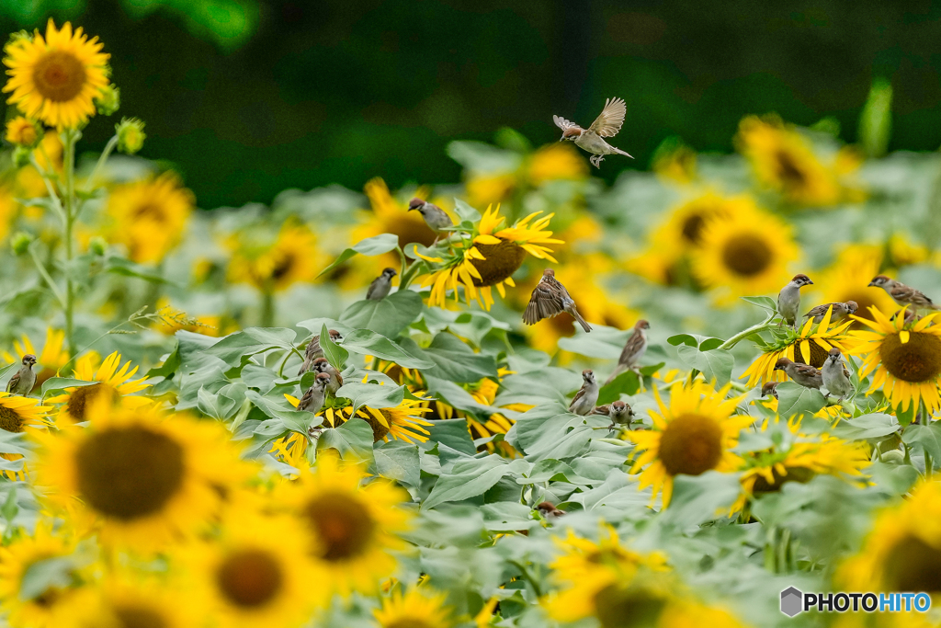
Can I get the width of the sunflower center disc seen at x=129, y=472?
Answer: Close to 0.5 feet.
What is the length of the yellow flower seen at x=491, y=259 at its widest or tallest, whichever is longer?
Answer: It's 0.9 feet long.
Between the sunflower seen at x=140, y=471 and the green leaf seen at x=384, y=313, which is nearer the lens?
Answer: Closer: the sunflower
